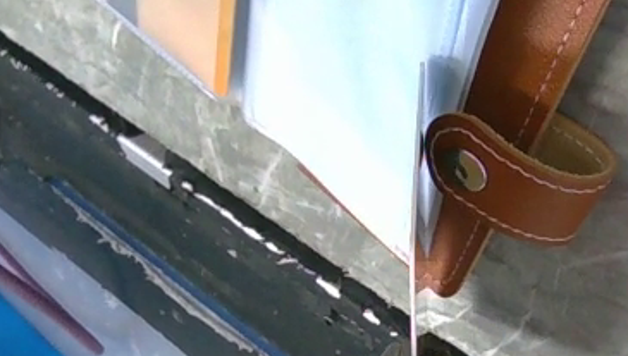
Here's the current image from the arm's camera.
### whether the spot at (578,0) is farther from the viewer than the spot at (270,73)
Answer yes or no.
No

### I need to know if the spot at (236,174) is closer than 0.62 meters to the camera. Answer yes or no.
Yes

### Is it the case that the spot at (544,178) lies farther from the camera than the spot at (229,344)? Answer yes or no.
No

### Determine the distance from the spot at (229,344) to the spot at (270,73).
Around 0.159 meters.

### Tell me the distance from the camera to the spot at (446,109).
Maybe 0.145 meters.

### Say the depth of the spot at (480,102).
Close to 0.145 meters.

### If you stretched a string from the spot at (544,178) straight to the spot at (480,102), how long would it be?
They're about 0.025 meters apart.

